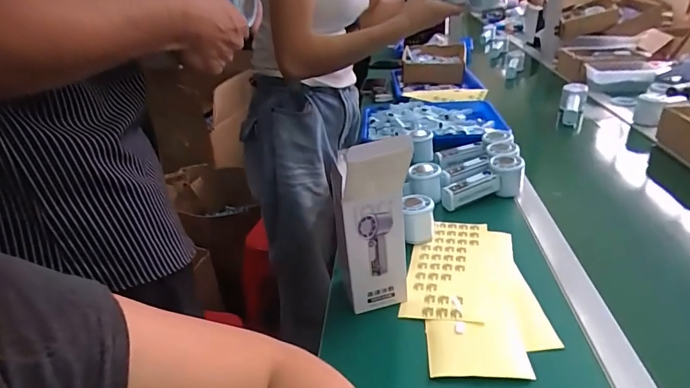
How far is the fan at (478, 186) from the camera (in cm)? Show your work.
Endpoints: (441, 191), (524, 172)
True size ~ 14.9 cm
Apparent size = sqrt((524 - 441)**2 + (191 - 172)**2) = 85 px
Focal length ~ 430 px
Depth = focal length * true size / apparent size = 430 * 14.9 / 85 = 75.4 cm
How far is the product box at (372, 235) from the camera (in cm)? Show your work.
Endpoints: (372, 141), (364, 313)
True size ~ 20.4 cm
Apparent size = sqrt((372 - 364)**2 + (313 - 141)**2) = 172 px
Depth = focal length * true size / apparent size = 430 * 20.4 / 172 = 51.0 cm
